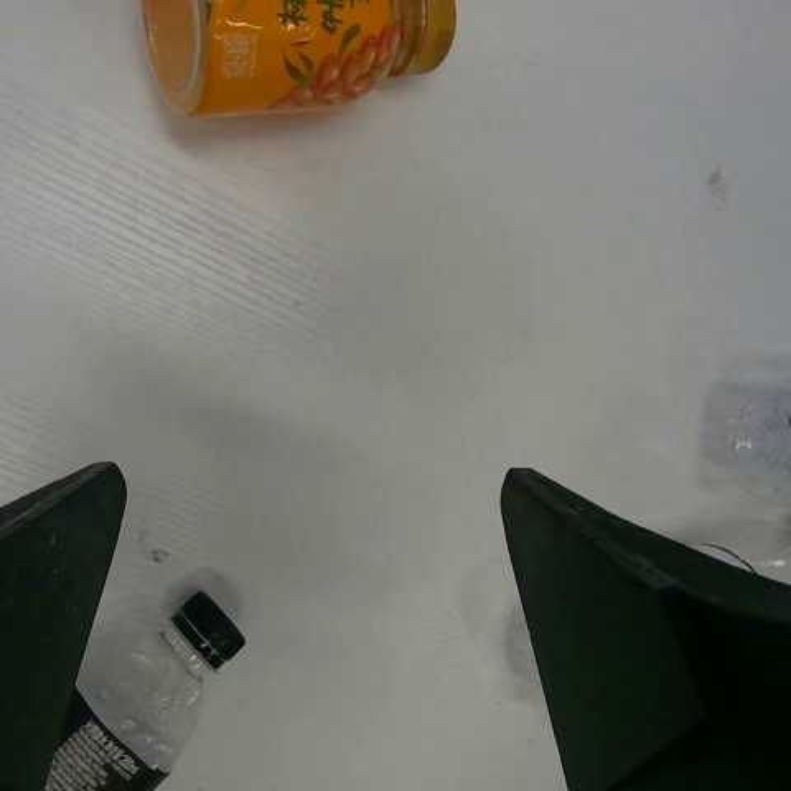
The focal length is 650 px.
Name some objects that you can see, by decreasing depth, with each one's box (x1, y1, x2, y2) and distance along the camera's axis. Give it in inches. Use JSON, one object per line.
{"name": "bottle with black cap", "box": [46, 592, 246, 791], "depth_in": 10.0}
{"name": "orange jar", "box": [143, 0, 456, 115], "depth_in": 8.1}

